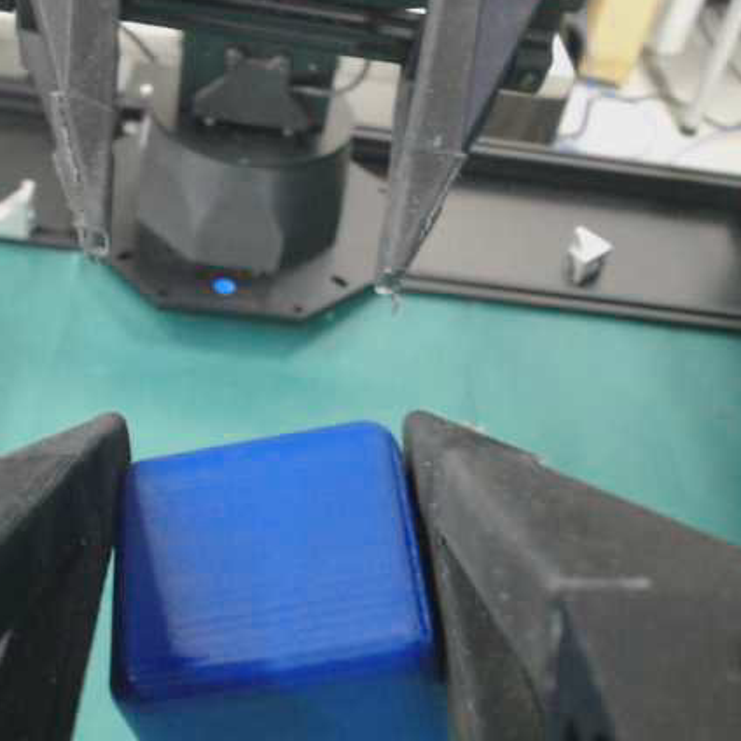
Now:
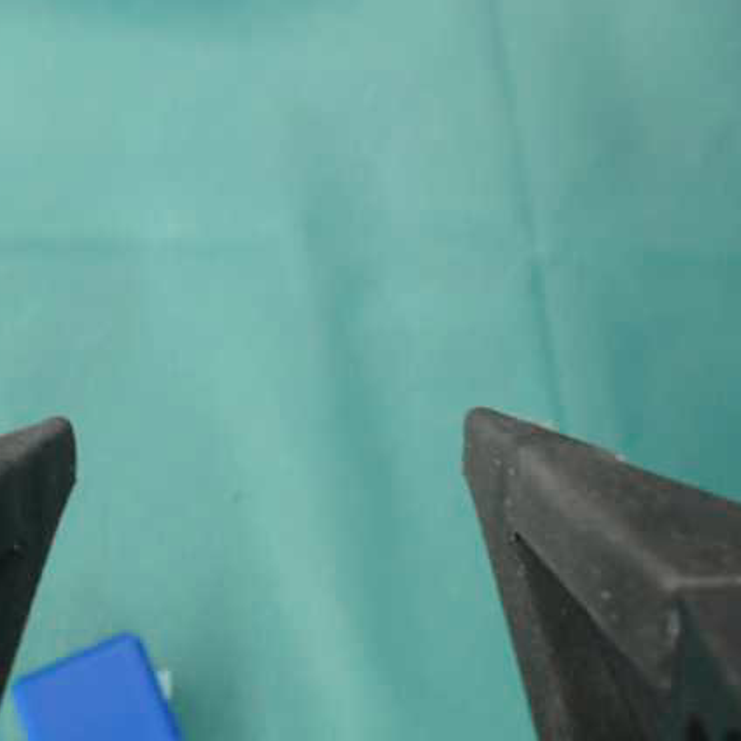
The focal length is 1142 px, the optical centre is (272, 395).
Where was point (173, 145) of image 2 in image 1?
hidden
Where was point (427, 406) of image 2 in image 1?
hidden
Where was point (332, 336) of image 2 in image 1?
hidden
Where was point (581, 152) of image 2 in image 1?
hidden
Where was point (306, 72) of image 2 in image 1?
[291, 424]
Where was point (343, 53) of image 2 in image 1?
[323, 411]
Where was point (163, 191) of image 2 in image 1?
hidden
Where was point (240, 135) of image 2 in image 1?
hidden
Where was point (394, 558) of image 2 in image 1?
out of view
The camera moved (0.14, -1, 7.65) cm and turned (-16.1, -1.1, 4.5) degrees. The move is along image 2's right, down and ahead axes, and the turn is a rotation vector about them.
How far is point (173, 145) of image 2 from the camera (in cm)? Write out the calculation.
Same point in image 1: hidden, so can't triangulate
Depth ~ 47.4 cm
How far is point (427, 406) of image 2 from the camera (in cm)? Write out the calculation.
Same point in image 1: hidden, so can't triangulate
Depth ~ 43.4 cm
